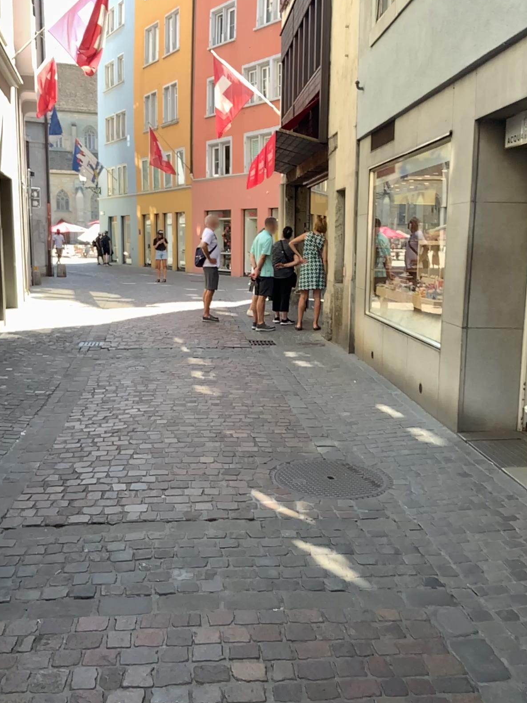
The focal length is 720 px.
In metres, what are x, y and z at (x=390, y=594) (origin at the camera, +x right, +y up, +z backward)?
(0.52, -0.98, -2.89)

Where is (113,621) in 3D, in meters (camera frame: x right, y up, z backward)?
(-0.55, -0.98, -2.63)

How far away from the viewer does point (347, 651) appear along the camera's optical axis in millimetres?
2458

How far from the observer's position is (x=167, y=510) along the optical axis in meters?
3.71

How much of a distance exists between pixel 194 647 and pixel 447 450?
2.85 meters

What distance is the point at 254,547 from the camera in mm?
3299

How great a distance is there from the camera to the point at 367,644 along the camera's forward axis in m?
2.51

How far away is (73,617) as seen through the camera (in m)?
2.65

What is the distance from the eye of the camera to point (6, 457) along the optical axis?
4.55 meters

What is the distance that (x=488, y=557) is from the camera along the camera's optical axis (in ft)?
10.6

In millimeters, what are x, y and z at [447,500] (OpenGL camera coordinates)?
(1016, -822, -3935)

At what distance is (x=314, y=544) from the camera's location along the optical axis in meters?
3.35

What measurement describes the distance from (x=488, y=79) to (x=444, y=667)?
3677mm

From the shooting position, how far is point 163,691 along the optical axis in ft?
7.28
